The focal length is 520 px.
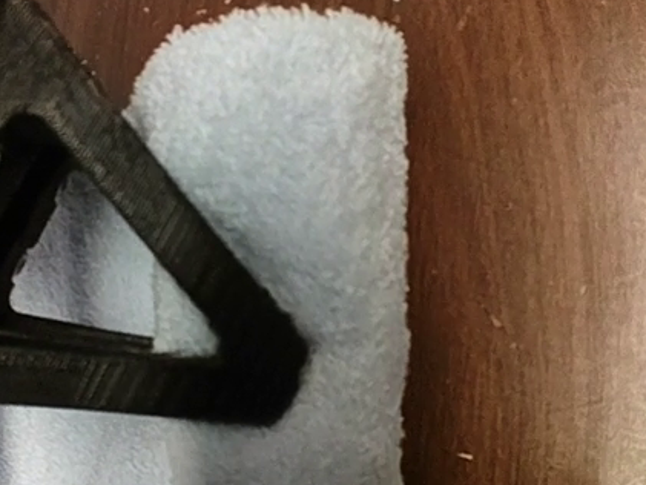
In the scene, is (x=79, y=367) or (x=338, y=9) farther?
(x=338, y=9)

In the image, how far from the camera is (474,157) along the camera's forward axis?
4.28 inches

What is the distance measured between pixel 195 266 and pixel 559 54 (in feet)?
0.296

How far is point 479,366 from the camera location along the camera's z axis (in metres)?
0.102

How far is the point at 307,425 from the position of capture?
0.095 m

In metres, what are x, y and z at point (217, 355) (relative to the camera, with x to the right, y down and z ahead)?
(-0.018, 0.019, 0.085)

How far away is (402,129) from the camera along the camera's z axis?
4.27 inches

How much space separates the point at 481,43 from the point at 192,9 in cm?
8.7

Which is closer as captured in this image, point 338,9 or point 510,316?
point 510,316

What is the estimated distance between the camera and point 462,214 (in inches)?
4.26

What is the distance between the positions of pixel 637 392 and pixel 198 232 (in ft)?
0.295

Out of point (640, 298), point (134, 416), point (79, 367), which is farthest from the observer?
point (134, 416)

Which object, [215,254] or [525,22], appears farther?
[525,22]

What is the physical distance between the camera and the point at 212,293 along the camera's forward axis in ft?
0.268

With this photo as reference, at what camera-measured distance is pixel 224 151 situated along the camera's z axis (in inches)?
3.89

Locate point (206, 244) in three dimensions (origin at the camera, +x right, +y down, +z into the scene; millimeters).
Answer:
(-18, 0, 80)

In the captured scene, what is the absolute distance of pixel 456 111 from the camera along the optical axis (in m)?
0.111

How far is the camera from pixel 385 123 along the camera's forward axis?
0.345ft

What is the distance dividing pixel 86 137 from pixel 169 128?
0.032 m

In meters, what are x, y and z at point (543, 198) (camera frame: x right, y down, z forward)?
(0.046, -0.010, 0.102)

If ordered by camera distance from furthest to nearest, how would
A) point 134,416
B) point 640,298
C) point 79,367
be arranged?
point 134,416, point 640,298, point 79,367

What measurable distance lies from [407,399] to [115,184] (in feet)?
0.241

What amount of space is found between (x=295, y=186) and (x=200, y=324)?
0.032 m
